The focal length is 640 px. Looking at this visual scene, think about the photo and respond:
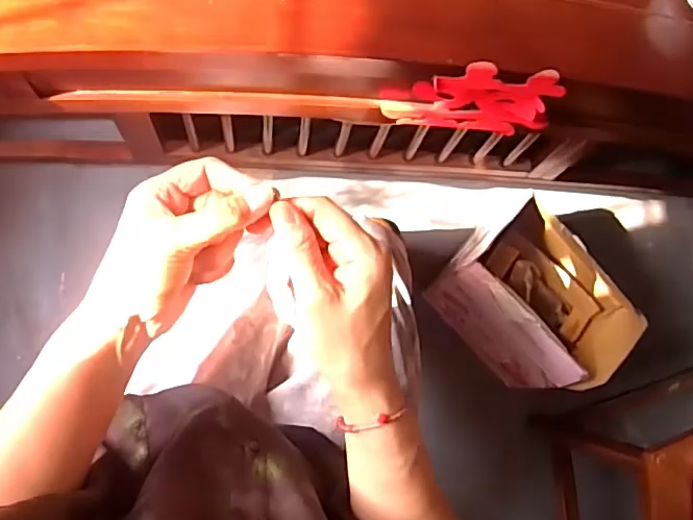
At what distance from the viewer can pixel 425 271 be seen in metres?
1.23

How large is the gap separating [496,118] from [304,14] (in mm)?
216

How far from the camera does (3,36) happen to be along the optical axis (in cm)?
42.1

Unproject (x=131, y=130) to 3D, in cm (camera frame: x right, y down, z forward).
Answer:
(-34.5, -21.2, 98.4)

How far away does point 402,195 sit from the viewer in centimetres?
120.8

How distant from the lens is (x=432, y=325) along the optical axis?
1116 millimetres

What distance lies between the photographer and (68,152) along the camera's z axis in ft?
3.58

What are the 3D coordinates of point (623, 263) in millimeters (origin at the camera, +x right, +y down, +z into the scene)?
(575, 11, 1231)

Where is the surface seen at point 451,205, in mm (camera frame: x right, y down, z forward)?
(202, -102, 1215)

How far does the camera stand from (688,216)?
1247 millimetres

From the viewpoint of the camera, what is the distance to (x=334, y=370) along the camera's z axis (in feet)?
1.21

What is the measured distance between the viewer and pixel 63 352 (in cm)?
35.2

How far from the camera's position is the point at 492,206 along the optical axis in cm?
121.9
